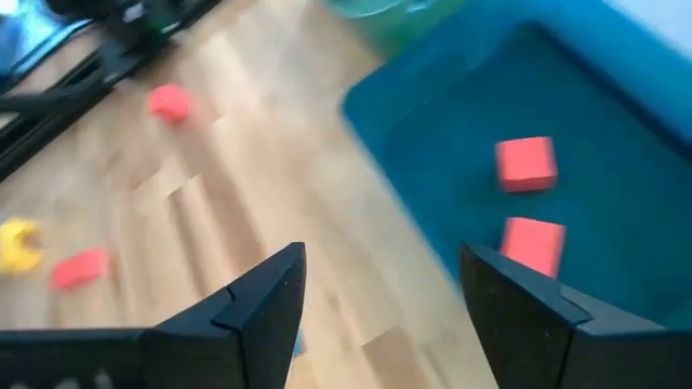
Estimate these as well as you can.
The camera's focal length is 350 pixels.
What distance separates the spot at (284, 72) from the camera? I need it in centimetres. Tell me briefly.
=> Seen from the camera, the spot at (284, 72) lies at a depth of 39.8 centimetres.
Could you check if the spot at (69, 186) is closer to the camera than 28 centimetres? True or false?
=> False
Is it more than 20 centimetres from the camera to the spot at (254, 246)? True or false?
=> True
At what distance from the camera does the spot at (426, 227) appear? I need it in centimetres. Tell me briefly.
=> From where the picture was taken, the spot at (426, 227) is about 29.2 centimetres away.
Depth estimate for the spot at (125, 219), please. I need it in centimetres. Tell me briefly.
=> The distance from the camera to the spot at (125, 219) is 41.7 centimetres.
